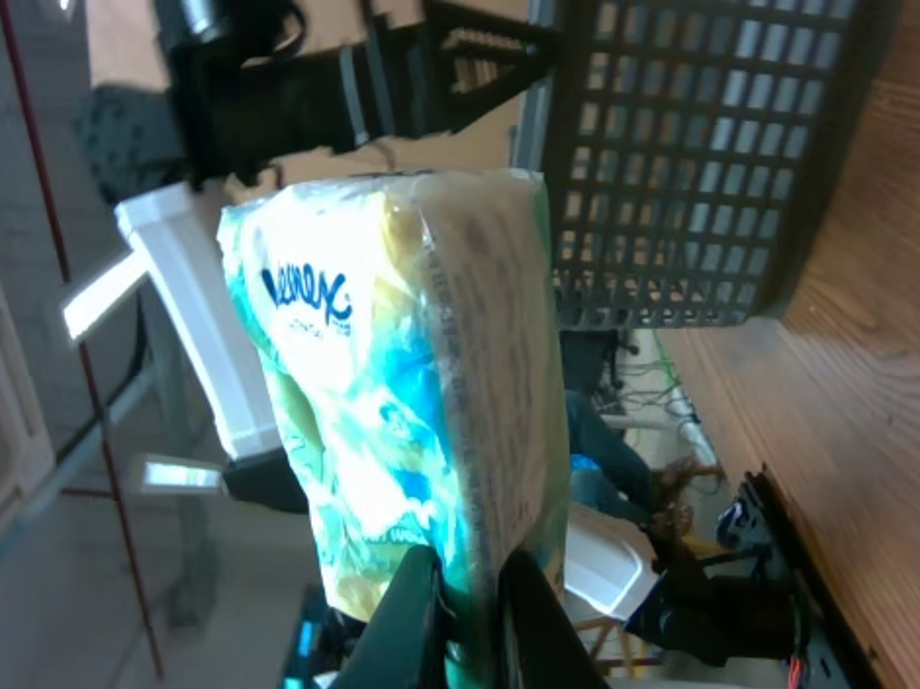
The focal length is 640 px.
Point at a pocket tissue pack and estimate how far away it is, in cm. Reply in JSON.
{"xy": [388, 271], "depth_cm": 7.3}
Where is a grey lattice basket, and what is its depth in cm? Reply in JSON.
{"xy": [693, 137], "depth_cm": 52.5}
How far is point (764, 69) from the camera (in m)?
0.50
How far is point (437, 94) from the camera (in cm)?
33.0
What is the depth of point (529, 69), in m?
0.34
